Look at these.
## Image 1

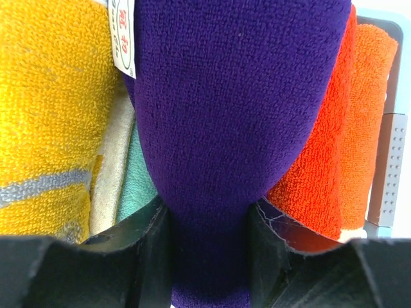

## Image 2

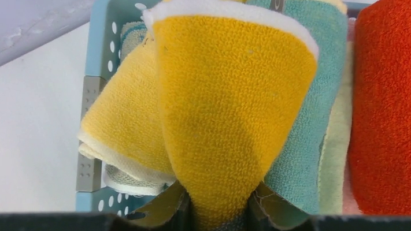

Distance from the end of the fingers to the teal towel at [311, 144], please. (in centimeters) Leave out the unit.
5.3
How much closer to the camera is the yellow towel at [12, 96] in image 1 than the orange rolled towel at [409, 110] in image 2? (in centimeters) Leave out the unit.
4.5
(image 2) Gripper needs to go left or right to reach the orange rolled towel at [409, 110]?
right
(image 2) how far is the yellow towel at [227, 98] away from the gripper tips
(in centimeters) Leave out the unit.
6.9
